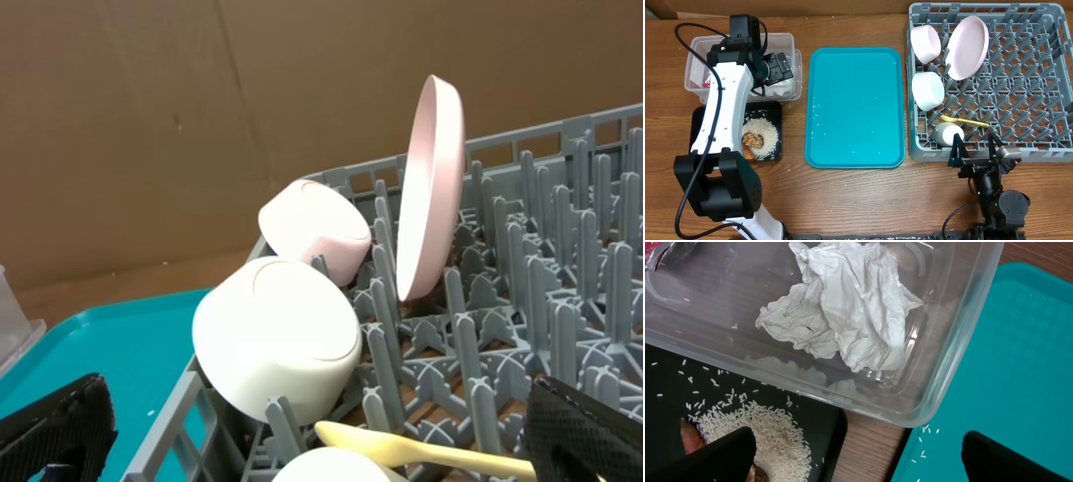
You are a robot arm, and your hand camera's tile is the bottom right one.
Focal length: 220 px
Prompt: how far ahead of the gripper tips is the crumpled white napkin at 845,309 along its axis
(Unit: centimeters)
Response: Roughly 14.1 cm.

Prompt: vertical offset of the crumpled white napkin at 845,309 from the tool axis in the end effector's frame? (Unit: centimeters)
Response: 2.7 cm up.

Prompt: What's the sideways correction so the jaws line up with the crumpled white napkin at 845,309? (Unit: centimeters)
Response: 1.3 cm to the left.

